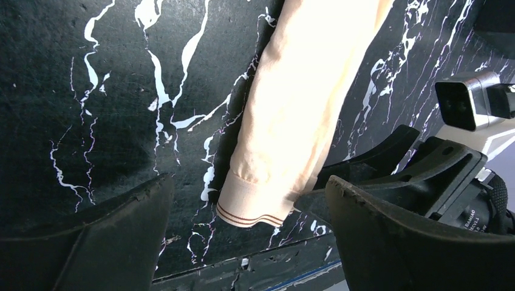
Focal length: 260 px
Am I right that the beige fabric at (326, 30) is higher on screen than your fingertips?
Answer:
yes
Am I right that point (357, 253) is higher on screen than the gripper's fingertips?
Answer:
no
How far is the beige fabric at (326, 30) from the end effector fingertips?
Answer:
0.113m
